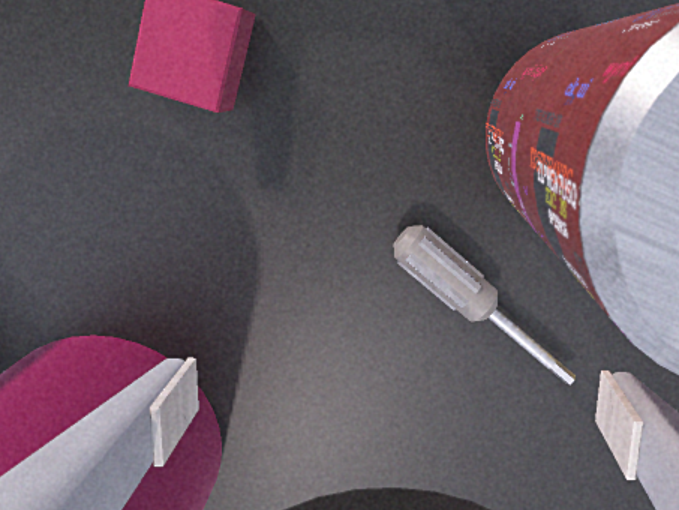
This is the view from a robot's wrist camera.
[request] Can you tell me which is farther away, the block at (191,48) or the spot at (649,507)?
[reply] the spot at (649,507)
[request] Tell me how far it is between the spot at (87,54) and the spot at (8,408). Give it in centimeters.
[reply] 11.1 cm
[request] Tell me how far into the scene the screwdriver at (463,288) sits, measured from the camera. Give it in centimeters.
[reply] 20.6 cm
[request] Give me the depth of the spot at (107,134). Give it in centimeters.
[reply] 21.9 cm
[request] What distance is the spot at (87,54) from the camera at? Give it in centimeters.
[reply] 21.2 cm
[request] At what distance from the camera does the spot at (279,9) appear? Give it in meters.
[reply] 0.202 m
